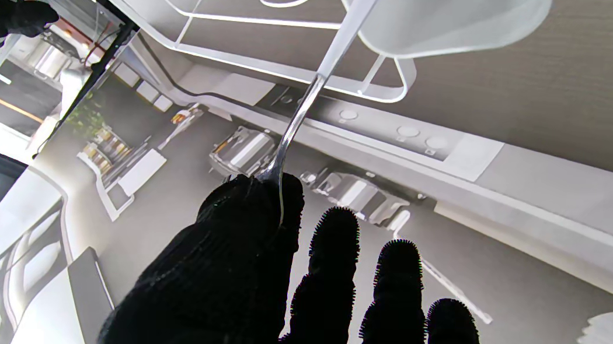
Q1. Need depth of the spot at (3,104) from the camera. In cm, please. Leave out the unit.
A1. 266

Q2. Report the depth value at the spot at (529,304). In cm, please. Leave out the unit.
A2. 24

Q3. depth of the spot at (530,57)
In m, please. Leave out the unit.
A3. 0.23

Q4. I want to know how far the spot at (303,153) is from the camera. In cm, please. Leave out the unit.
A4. 46

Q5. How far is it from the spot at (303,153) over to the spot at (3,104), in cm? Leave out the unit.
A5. 343

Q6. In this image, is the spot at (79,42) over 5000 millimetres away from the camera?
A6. nope

